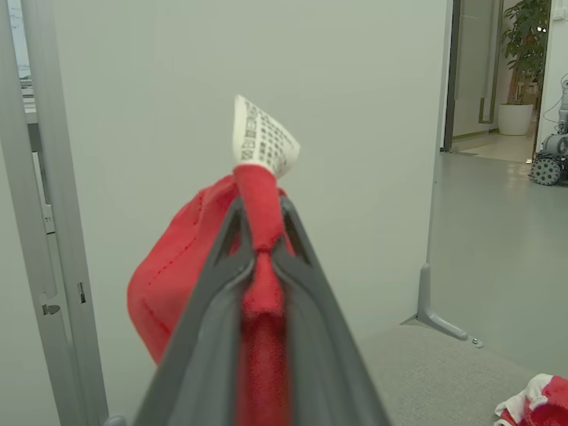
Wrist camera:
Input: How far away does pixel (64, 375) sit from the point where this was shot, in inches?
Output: 22.9 inches
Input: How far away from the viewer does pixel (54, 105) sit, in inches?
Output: 18.7 inches
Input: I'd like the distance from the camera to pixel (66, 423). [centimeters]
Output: 60.2 centimeters
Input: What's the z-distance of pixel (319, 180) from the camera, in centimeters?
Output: 83.2 centimeters
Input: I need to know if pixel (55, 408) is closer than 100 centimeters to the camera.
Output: yes
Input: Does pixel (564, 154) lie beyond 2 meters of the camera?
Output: yes
